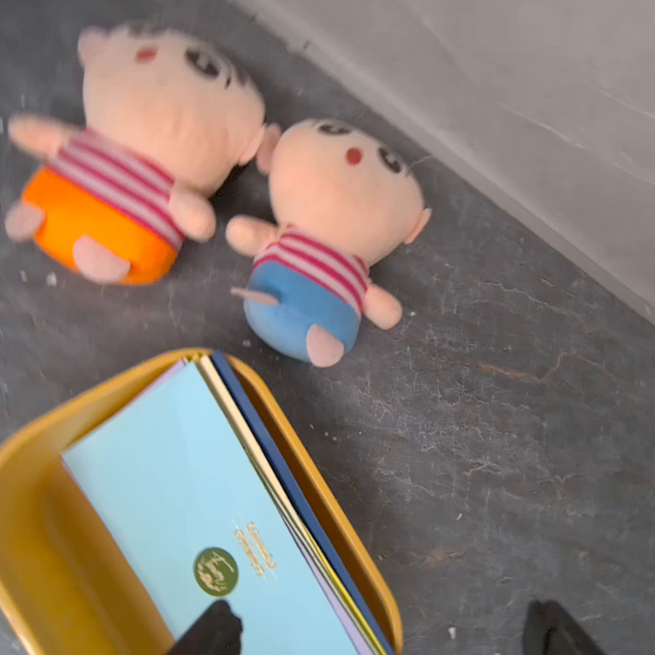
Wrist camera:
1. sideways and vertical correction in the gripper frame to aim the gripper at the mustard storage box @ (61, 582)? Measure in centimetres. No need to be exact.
The gripper should go 19 cm to the left and 13 cm down.
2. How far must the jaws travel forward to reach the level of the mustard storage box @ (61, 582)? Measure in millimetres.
113 mm forward.
